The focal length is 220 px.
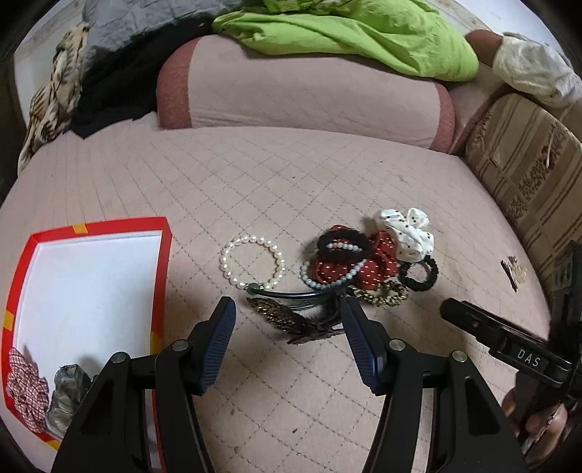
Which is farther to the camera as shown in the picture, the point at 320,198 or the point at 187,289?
the point at 320,198

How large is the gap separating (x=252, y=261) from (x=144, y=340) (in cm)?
13.5

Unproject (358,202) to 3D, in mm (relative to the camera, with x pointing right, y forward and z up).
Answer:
(98, 300, 57)

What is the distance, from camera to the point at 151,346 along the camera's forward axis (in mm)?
132

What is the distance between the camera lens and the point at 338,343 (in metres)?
0.187

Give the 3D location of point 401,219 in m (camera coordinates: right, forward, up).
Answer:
(0.128, 0.232, 0.026)

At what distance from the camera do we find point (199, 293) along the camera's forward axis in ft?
0.647

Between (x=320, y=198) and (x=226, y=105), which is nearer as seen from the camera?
(x=320, y=198)

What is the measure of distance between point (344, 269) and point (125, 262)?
8.92 inches

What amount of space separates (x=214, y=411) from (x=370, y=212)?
11.55 inches

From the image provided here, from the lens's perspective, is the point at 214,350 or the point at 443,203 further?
the point at 443,203

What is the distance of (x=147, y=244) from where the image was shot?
0.685 feet

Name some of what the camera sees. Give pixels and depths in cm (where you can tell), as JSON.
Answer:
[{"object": "green cloth", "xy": [349, 32]}, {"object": "dark feathered clip", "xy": [291, 321], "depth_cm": 16.7}, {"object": "red-rimmed white box", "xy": [162, 254], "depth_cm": 19.0}, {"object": "small dark trinket", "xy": [513, 273]}, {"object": "pearl bracelet", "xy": [251, 262]}, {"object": "red dotted scrunchie", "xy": [349, 267], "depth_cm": 20.3}]

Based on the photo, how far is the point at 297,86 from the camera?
37.8 cm

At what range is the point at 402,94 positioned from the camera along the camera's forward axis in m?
0.397

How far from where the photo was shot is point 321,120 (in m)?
0.436

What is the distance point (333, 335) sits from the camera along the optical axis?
17.4cm

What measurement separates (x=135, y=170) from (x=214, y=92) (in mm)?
225
